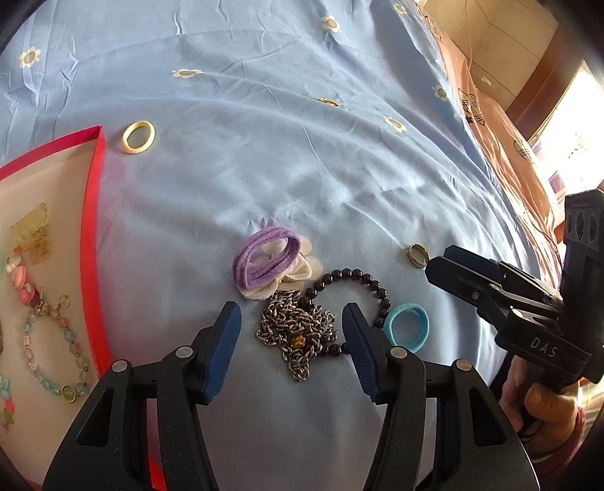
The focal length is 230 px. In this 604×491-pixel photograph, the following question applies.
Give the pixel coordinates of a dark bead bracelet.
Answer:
[355,286]

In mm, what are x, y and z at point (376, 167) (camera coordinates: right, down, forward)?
(91, -87, 228)

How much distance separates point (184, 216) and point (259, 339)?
0.314 ft

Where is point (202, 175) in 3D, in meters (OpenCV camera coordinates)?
(-0.071, -0.058, 0.170)

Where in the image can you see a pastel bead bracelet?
(49,358)

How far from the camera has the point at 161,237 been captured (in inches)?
5.41

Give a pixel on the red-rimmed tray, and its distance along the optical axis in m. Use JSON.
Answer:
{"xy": [92, 211], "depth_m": 0.120}

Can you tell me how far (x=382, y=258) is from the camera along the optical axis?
173mm

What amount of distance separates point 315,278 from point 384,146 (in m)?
0.202

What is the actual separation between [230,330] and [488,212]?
1.312ft

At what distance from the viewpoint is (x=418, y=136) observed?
33.3 centimetres

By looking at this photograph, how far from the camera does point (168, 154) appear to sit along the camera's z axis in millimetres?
173

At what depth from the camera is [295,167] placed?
199mm

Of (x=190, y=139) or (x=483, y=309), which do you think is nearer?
(x=483, y=309)

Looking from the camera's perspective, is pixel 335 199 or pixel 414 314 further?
pixel 335 199

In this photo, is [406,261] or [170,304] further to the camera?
[406,261]

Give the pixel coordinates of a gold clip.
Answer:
(32, 226)

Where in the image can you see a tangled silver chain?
(298, 332)

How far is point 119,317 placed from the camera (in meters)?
0.105

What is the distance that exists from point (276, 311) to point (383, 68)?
586mm

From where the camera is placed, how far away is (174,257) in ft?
0.438

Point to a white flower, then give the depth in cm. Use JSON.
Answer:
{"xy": [266, 260], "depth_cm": 14.4}

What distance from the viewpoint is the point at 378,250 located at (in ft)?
0.579
